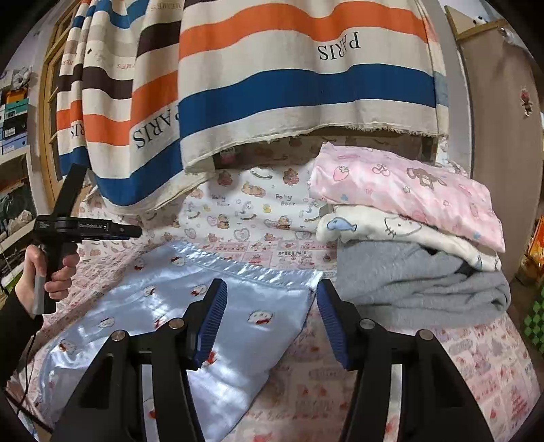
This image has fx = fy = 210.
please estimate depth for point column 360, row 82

Its depth is about 26.1 cm.

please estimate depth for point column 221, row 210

Its depth is about 42.4 cm.

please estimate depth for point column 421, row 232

Its depth is about 18.6 cm.

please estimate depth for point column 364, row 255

Its depth is about 21.6 cm.

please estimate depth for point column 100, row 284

Its depth is about 31.2 cm.

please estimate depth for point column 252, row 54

Its depth is about 23.8 cm.

